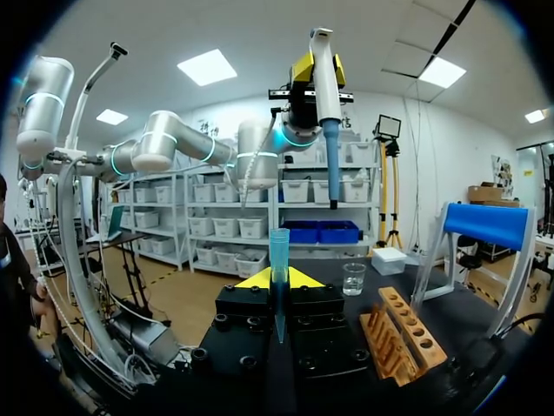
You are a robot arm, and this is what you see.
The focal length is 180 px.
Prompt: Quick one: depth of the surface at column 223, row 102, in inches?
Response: 102.3 in

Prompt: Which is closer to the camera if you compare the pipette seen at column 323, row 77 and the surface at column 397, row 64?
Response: the pipette seen at column 323, row 77

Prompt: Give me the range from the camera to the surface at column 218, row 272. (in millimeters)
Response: 2316 mm

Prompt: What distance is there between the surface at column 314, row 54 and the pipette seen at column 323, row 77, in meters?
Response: 0.040 m

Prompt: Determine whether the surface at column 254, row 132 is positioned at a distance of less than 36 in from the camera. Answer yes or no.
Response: yes

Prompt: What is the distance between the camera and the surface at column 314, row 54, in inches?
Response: 6.1 in

